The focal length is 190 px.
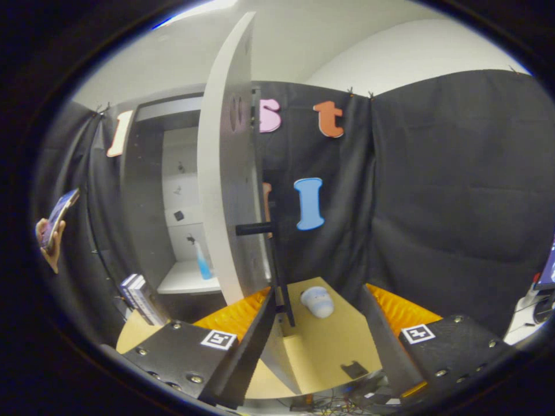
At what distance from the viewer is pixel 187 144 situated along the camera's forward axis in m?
0.71

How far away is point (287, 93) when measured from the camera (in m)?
0.99

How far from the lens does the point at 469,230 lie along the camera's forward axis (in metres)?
0.52

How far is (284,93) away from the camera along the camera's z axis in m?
0.98

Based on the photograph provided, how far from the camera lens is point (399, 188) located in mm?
953

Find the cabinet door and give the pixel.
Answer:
[228, 190]

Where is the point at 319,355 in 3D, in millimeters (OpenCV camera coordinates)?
(104, 556, 431)

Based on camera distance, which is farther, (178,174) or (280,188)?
(280,188)

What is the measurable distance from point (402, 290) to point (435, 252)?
38.2 cm

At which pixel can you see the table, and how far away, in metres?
(324, 346), 0.469 metres

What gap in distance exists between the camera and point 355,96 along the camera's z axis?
1097 millimetres

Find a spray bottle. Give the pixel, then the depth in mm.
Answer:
[202, 263], 540 mm

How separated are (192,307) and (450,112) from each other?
1616mm

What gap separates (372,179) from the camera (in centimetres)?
115.7

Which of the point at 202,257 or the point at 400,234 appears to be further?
the point at 400,234

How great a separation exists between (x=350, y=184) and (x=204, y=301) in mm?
1105

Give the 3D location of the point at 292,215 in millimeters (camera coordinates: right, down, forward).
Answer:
(84, 52, 1097)

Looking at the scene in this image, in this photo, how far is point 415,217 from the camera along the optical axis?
84.1cm

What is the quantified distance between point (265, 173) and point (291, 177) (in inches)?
5.85

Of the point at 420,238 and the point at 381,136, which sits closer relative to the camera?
the point at 420,238
